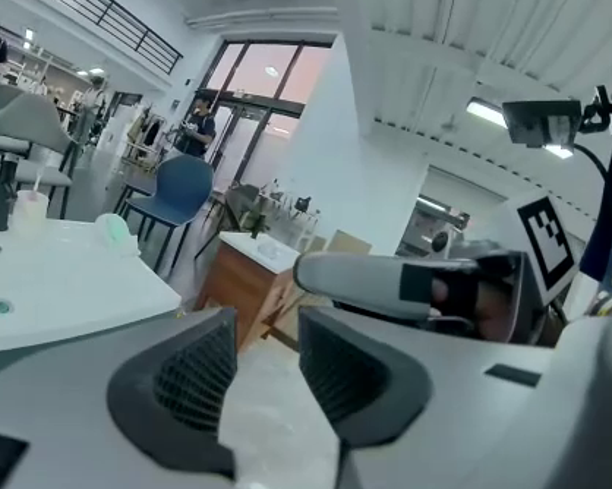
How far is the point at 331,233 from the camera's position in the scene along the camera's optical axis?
3.629 meters

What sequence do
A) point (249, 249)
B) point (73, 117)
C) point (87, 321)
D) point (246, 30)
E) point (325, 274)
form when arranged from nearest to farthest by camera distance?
1. point (325, 274)
2. point (87, 321)
3. point (249, 249)
4. point (73, 117)
5. point (246, 30)

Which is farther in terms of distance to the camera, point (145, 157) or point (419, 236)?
point (145, 157)

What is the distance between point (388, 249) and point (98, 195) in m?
3.947

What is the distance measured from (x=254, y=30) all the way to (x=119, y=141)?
443.2cm

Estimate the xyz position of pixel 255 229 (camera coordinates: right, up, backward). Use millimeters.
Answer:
(-331, 97, -1432)

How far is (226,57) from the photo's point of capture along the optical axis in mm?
4220

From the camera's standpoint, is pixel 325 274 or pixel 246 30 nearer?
pixel 325 274

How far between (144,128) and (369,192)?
5.462 meters

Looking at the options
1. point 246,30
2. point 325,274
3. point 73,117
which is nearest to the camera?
point 325,274

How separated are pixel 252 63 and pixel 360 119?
11.267ft

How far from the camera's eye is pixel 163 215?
1132mm

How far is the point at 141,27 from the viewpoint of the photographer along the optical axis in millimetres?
2798

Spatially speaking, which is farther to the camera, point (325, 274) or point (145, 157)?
point (145, 157)

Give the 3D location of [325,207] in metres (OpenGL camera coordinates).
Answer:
(0.332, 0.606, -3.624)

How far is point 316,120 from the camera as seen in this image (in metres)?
3.523

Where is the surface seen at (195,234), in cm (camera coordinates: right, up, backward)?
(-131.1, 8.2, -244.1)

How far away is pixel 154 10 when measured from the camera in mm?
2757

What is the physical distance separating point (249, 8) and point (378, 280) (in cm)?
642.5

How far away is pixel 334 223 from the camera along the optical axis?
3.610 meters

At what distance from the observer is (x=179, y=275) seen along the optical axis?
58.61 inches

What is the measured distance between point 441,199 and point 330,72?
3.016 meters

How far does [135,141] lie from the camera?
13.016 feet
